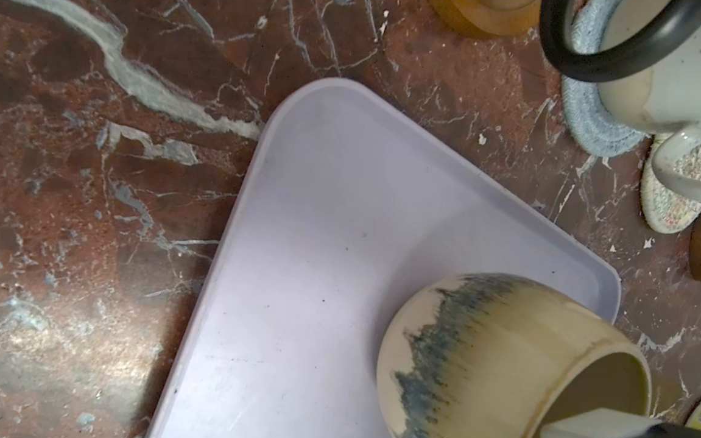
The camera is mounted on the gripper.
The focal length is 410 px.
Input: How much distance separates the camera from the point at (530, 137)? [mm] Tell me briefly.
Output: 271 mm or so.
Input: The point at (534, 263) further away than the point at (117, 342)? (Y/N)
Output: Y
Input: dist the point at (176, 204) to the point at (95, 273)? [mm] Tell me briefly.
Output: I get 39 mm.
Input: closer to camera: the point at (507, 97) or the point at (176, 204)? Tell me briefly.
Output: The closer one is the point at (176, 204).
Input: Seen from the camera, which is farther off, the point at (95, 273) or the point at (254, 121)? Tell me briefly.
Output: The point at (254, 121) is further.
